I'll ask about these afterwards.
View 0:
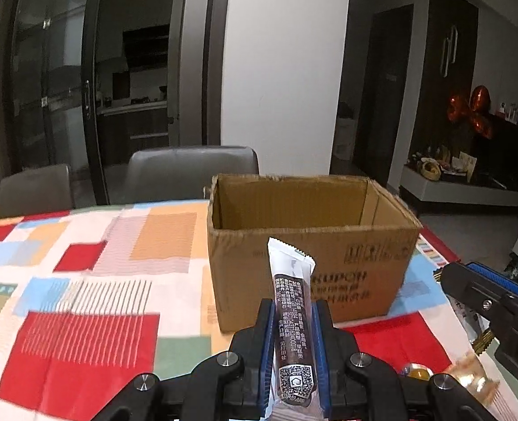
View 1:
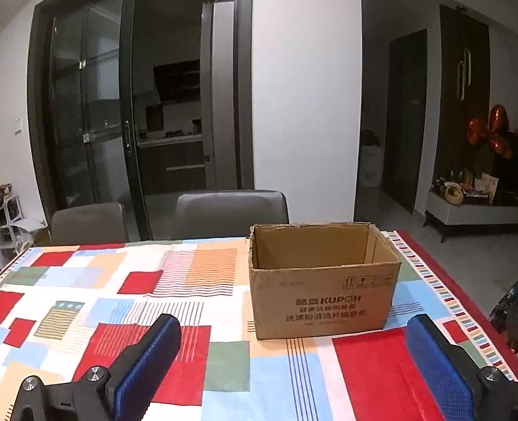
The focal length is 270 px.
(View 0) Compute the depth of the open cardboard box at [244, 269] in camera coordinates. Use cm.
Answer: Maybe 27 cm.
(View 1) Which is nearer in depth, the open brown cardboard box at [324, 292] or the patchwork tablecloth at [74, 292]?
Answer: The open brown cardboard box, by the look of it.
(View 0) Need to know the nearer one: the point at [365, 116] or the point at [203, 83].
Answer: The point at [203, 83] is in front.
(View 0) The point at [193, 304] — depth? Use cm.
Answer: About 36 cm from the camera.
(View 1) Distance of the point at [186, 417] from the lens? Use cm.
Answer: It's roughly 29 cm from the lens.
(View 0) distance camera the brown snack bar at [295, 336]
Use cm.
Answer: About 10 cm.
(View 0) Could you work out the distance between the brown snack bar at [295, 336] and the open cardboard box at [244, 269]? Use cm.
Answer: Around 17 cm, point to point.
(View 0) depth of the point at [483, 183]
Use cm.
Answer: Somewhere near 212 cm.
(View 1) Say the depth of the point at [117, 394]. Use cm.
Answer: 6 cm, roughly.
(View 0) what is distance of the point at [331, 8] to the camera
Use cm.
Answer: 107 cm, roughly.
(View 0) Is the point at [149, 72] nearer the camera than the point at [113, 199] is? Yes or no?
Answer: no
